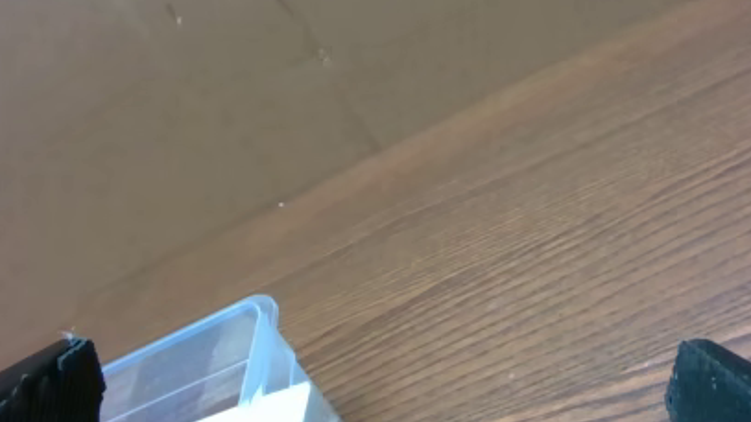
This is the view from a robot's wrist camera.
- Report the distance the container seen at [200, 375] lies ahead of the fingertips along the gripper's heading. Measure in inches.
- 7.4 in in the pointing direction.
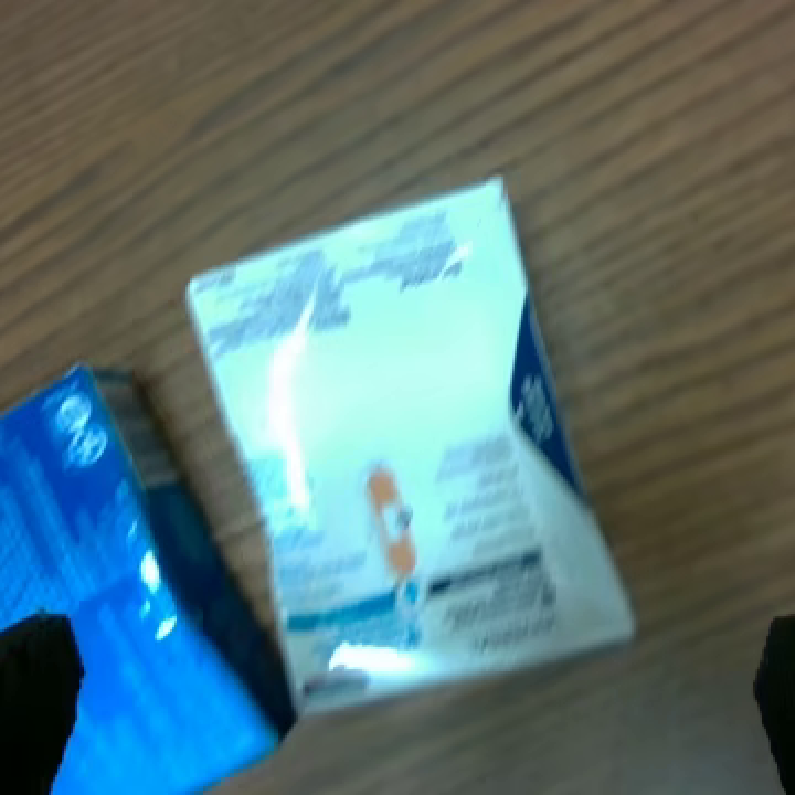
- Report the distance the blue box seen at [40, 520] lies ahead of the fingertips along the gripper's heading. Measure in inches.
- 3.3 in in the pointing direction.
